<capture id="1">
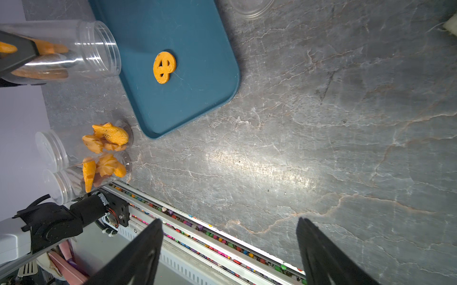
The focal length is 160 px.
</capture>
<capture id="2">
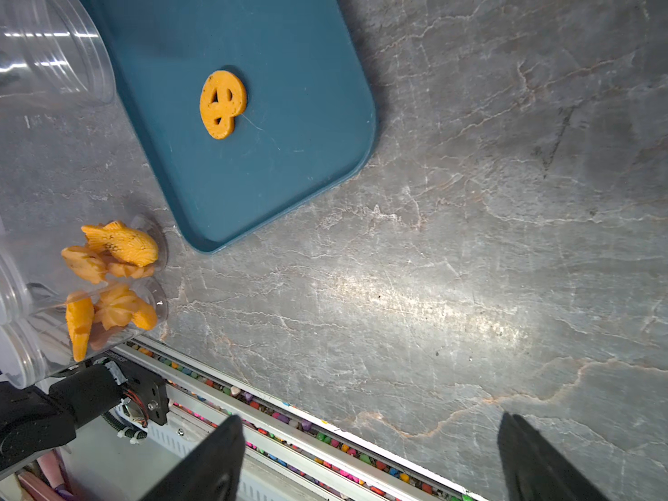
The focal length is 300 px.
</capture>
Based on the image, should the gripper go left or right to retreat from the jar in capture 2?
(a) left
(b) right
(b) right
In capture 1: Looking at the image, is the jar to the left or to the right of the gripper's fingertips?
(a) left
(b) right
(a) left
